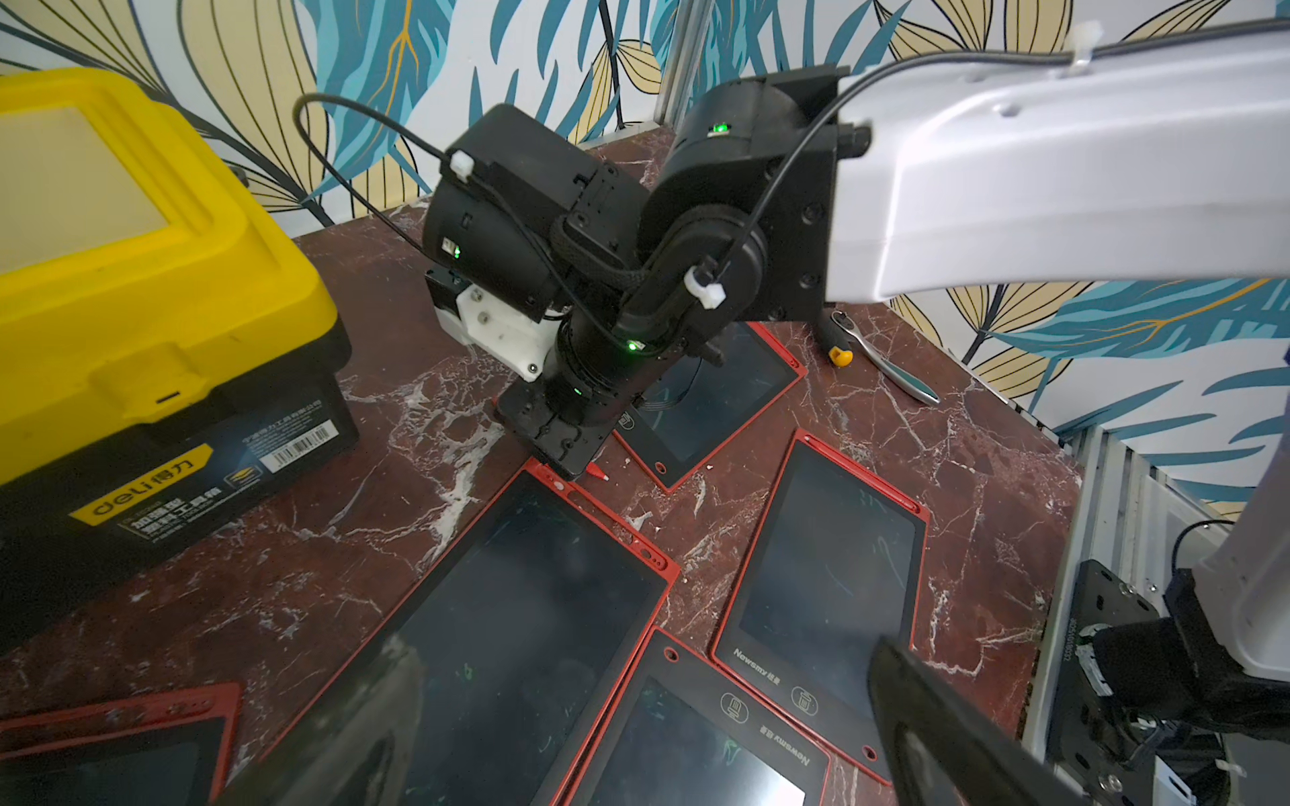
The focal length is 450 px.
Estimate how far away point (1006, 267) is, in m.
0.141
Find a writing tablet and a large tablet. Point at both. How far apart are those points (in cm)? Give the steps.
Writing tablet: pixel (701, 404), depth ≈ 43.3 cm
Large tablet: pixel (826, 586), depth ≈ 36.8 cm
Difference in the image plane ≈ 16.7 cm
Depth difference = 43.3 - 36.8 = 6.5 cm
Total distance = sqrt(difference in the image plane^2 + depth difference^2) = sqrt(16.7^2 + 6.5^2) = 17.9 cm
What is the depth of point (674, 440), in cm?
40.4
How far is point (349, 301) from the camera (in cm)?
40.1
